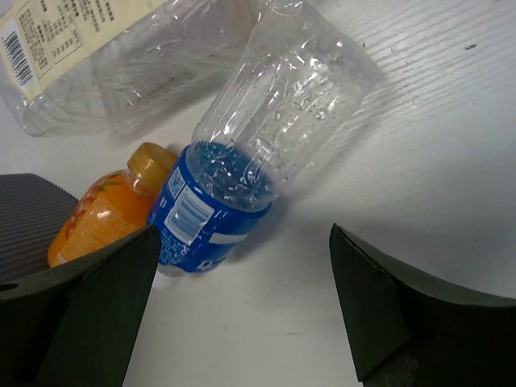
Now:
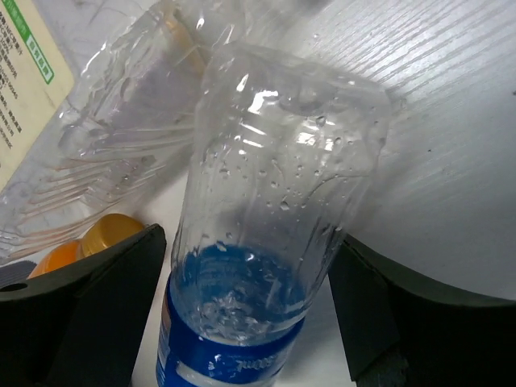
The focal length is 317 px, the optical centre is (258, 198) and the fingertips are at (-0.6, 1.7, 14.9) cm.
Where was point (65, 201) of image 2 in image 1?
[111, 95]
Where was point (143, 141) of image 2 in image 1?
[198, 55]
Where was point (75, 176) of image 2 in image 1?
[134, 70]
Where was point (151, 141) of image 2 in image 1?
[202, 57]
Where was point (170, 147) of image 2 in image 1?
[210, 69]
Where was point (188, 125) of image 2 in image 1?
[230, 54]
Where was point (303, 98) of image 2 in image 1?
[321, 46]
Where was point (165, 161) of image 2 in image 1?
[198, 81]
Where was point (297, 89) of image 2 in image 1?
[319, 37]
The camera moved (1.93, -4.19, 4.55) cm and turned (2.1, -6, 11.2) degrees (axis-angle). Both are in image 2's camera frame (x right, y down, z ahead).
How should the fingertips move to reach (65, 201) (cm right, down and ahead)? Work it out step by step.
Same point in image 1: (111, 95)
Lens distortion: small
Corrected for the turn = (111, 95) rotated by (-2.1, 6, -11.2) degrees = (136, 137)
Shift in x = 136 - 65 = 71 px
Pixels from centre = 136 - 258 = -122 px
Depth = (focal length * move right - pixels from centre * move ahead) / shift = (317 * 1.93 - (-122) * 4.55) / 71 = (611.81 - (-555.1)) / 71 = 1166.91 / 71 = 16.4 cm
Right of the camera = (x - centre x) * depth / focal length = (65 - 258) * 16.4 / 317 = -10.0 cm
Down from the camera = (y - centre y) * depth / focal length = (201 - 198) * 16.4 / 317 = 0.2 cm
Offset = (right, down, depth) - fingertips = (-10.0, 0.2, 16.4) - (-0.6, 1.7, 14.9) = (-9.4, -1.5, 1.5) cm
Between the fingers? no
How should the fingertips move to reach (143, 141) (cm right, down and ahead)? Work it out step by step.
Same point in image 1: (198, 55)
Lens distortion: small
Corrected for the turn = (198, 55) rotated by (-2.1, 6, -11.2) degrees = (208, 82)
Shift in x = 208 - 143 = 65 px
Pixels from centre = 208 - 258 = -50 px
Depth = (focal length * move right - pixels from centre * move ahead) / shift = (317 * 1.93 - (-50) * 4.55) / 65 = (611.81 - (-227.5)) / 65 = 839.31 / 65 = 12.9 cm
Right of the camera = (x - centre x) * depth / focal length = (143 - 258) * 12.9 / 317 = -4.7 cm
Down from the camera = (y - centre y) * depth / focal length = (141 - 198) * 12.9 / 317 = -2.3 cm
Offset = (right, down, depth) - fingertips = (-4.7, -2.3, 12.9) - (-0.6, 1.7, 14.9) = (-4.1, -4.0, -2.0) cm
Between the fingers? no
